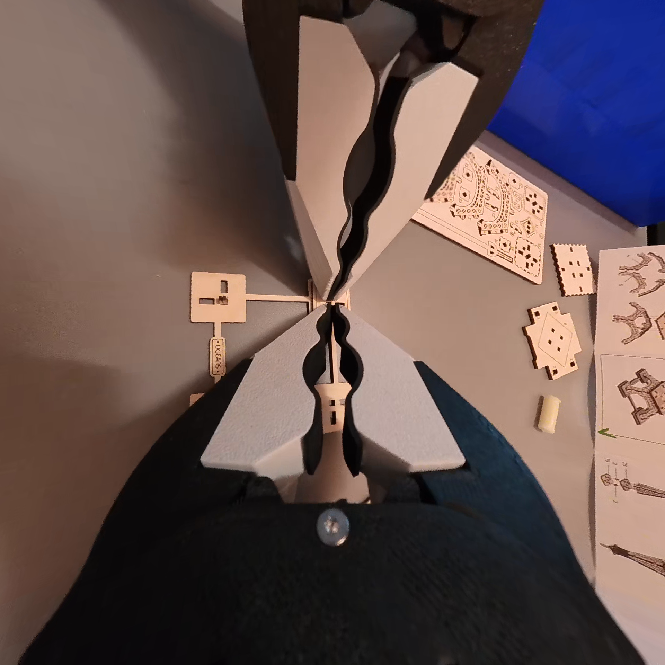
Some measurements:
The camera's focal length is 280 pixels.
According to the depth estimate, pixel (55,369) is 11.5 cm from the camera.
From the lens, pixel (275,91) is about 8.4 cm away.
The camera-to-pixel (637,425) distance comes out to 21.1 cm.
